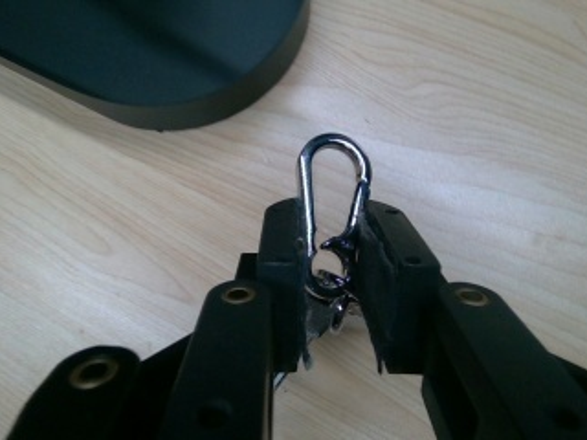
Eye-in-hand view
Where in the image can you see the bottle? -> I can't spot any bottle.
silver metal carabiner clip visible? Return a boolean. -> true
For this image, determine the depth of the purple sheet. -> This image doesn't seem to have a purple sheet in it.
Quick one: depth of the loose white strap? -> I can't find the loose white strap in this picture.
